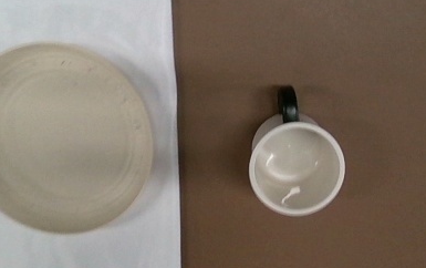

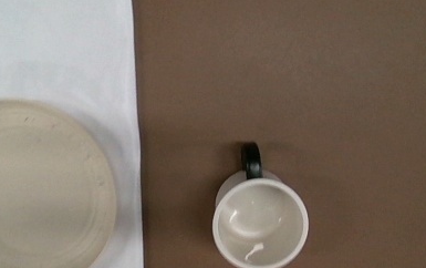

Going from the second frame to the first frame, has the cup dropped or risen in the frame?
risen
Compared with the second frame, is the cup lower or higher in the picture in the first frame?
higher
